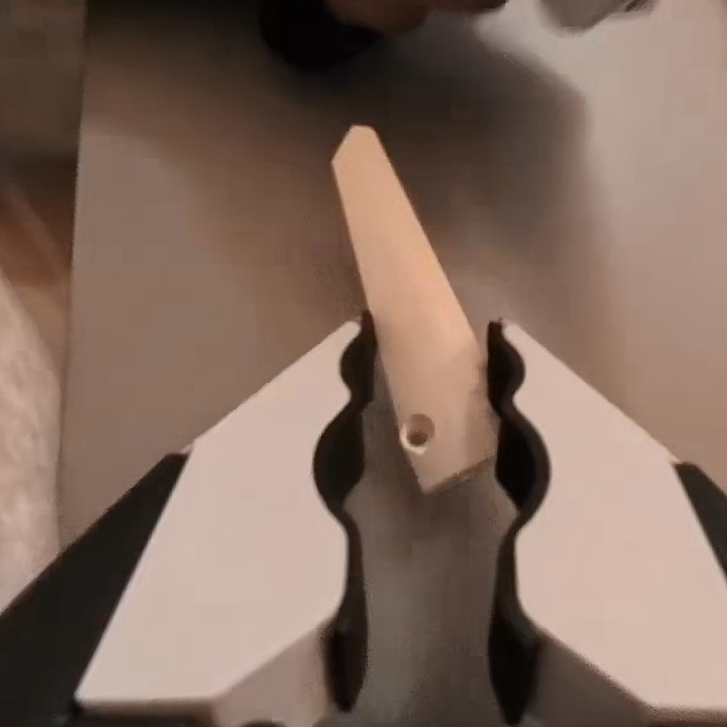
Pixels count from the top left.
the point at [495, 299] minus the point at [726, 602] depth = 114 millimeters.
nearer of the grey table located at [715, 276] and the point at [561, 538] = The point at [561, 538].
camera-to-point at [446, 50] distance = 216 millimeters.
more distant: the point at [76, 429] or the point at [450, 394] = The point at [76, 429].
the point at [228, 256] camera depth = 193 millimeters.
